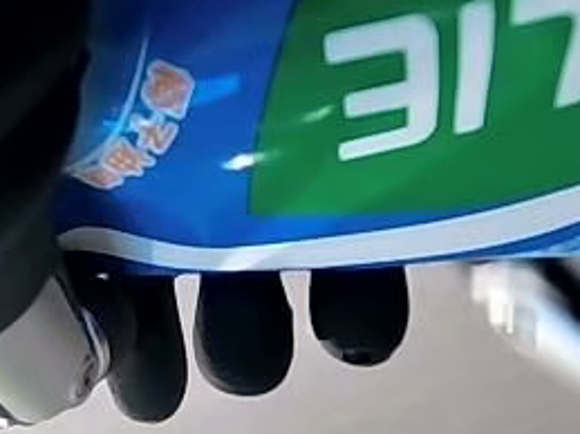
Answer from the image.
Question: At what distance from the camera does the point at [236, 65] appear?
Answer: 86 millimetres.

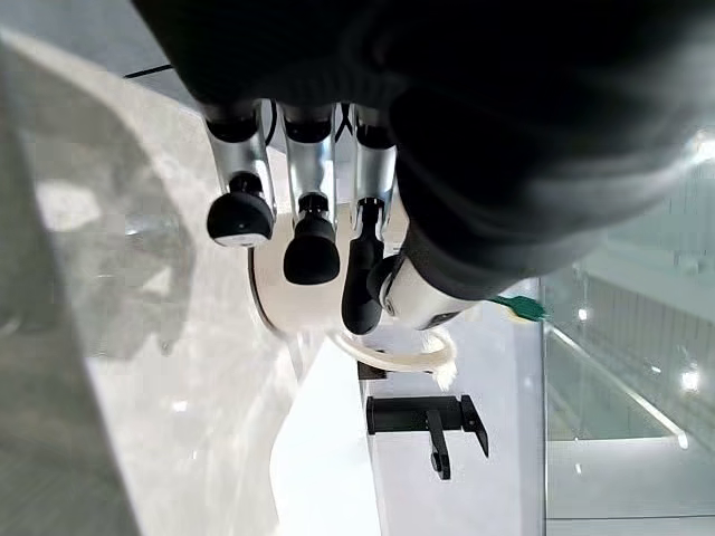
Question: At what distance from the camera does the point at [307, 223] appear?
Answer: 137 millimetres.

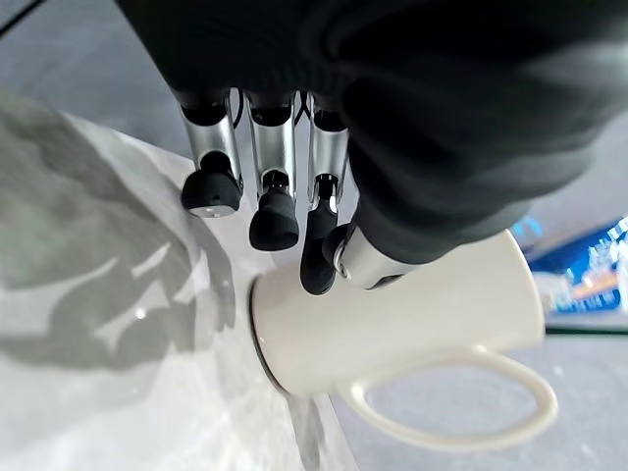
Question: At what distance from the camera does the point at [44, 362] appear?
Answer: 71 millimetres.

